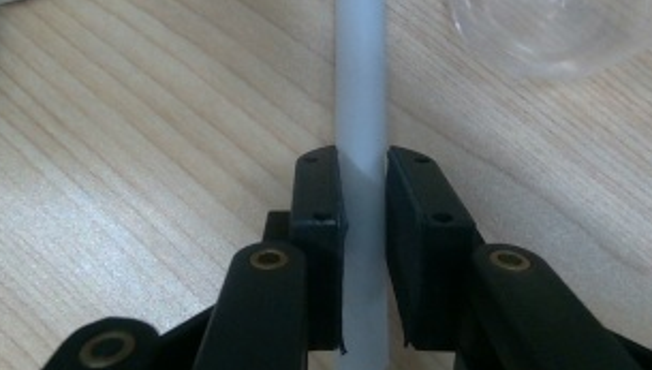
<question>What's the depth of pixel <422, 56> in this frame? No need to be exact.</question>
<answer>Approx. 117 millimetres.</answer>
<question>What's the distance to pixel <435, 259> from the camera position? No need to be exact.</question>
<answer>Approx. 75 millimetres.</answer>
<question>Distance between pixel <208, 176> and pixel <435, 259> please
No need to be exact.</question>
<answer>Approx. 61 millimetres.</answer>
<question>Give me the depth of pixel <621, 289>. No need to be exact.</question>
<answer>Approx. 111 millimetres.</answer>
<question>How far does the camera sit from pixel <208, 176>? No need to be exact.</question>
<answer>Approx. 113 millimetres.</answer>
